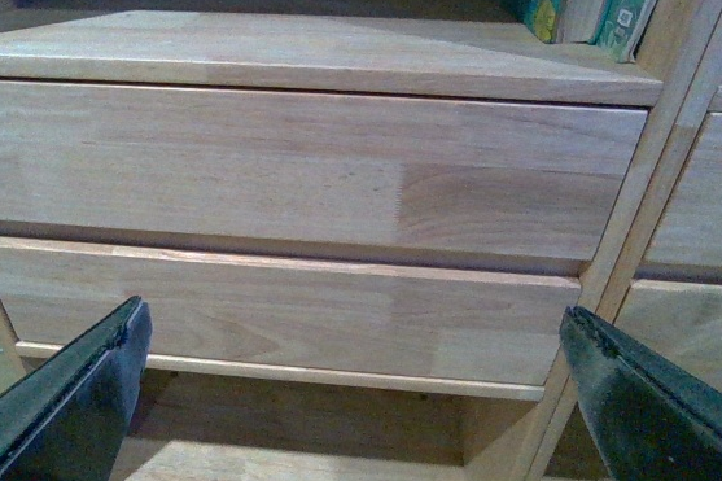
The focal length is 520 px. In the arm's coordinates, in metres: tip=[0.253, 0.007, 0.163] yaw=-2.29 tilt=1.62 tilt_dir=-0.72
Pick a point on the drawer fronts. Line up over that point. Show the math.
Drawer fronts: pixel (270, 171)
Spot straight below the gripper: (342, 453)
Offset right in the image ≈ -0.035 m
Offset up in the image ≈ 0.295 m
Image right, in the arm's axes = (cos(yaw), sin(yaw)) = (cos(-2.29), sin(-2.29)) = (-0.659, -0.752)
Image up, in the arm's axes = (-sin(yaw), cos(yaw)) = (0.752, -0.659)
Move = offset right * image right + offset up * image up = -0.035 * (-0.659, -0.752) + 0.295 * (0.752, -0.659) = (0.245, -0.168) m
Target = tip + move = (0.253, 0.007) + (0.245, -0.168) = (0.498, -0.161) m
Distance to move = sqrt(0.245^2 + (-0.168)^2) = 0.297 m
Lined up already (within 0.02 m)? 0.297 >= 0.02, so no
